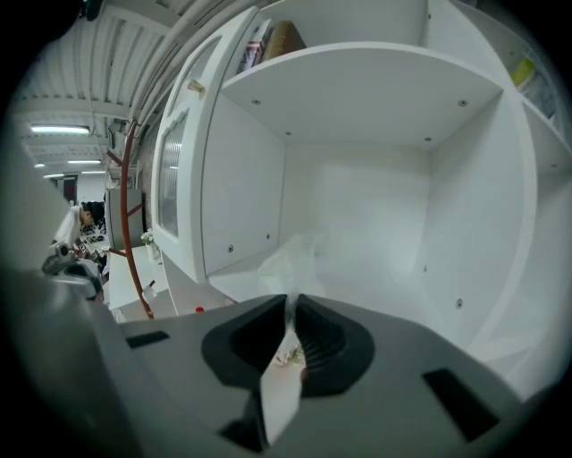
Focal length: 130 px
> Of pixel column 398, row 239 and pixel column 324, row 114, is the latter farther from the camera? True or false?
False
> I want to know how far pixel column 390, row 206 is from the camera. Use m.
I'd say 0.263 m.
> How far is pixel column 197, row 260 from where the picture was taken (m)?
0.184 m from the camera.
